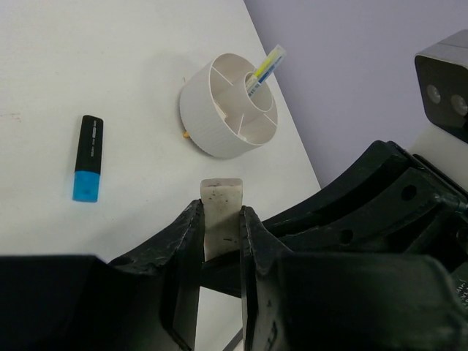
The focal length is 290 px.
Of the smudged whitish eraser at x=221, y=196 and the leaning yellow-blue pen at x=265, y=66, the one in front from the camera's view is the smudged whitish eraser.
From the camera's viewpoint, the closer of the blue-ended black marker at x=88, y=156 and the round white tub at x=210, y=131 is the blue-ended black marker.
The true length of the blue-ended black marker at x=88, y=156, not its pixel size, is 10.5 centimetres.
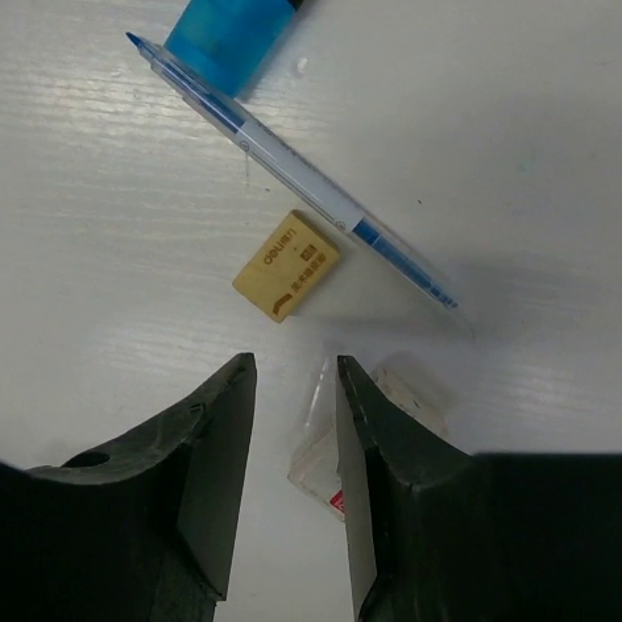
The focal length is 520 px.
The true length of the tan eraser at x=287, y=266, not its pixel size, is 3.3 centimetres.
